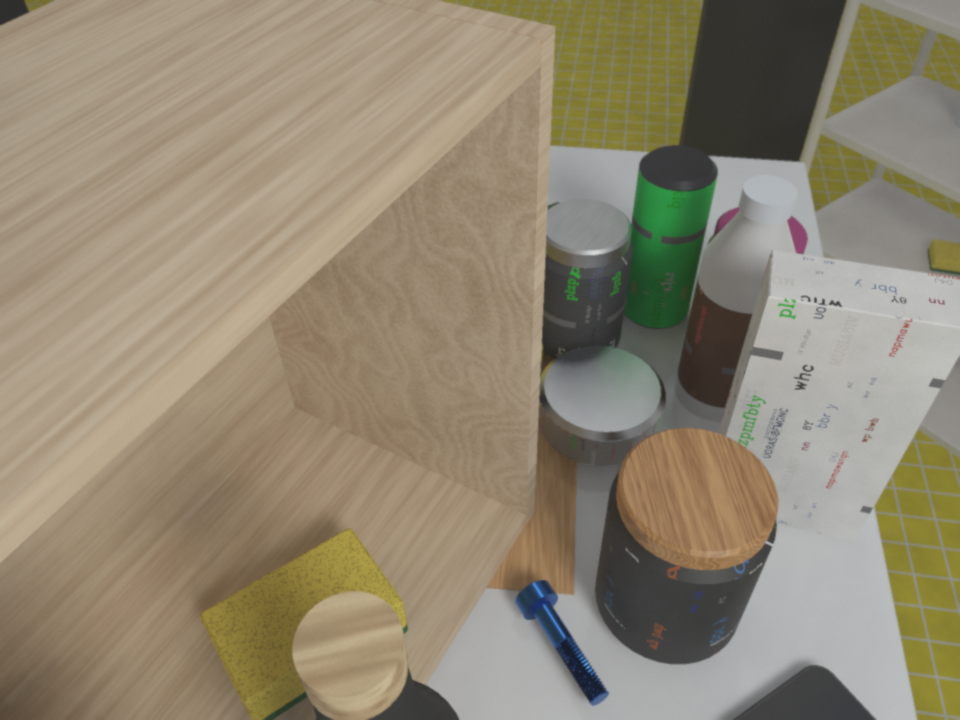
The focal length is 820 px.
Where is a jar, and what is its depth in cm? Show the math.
Location: (585, 275)
Endpoints: (584, 346), (591, 199)
Apparent size = sqrt((591 - 584)**2 + (346 - 199)**2) = 147 px
True size ~ 10.3 cm
Distance = focal length * true size / apparent size = 820 * 10.3 / 147 = 57.5 cm
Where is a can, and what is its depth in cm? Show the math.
Location: (668, 233)
Endpoints: (646, 327), (683, 146)
Apparent size = sqrt((683 - 646)**2 + (327 - 146)**2) = 185 px
True size ~ 13.8 cm
Distance = focal length * true size / apparent size = 820 * 13.8 / 185 = 61.2 cm
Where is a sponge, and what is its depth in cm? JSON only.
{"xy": [276, 614], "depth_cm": 43.1}
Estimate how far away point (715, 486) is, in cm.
39.8
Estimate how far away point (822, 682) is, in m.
0.436
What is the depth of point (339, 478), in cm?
53.1
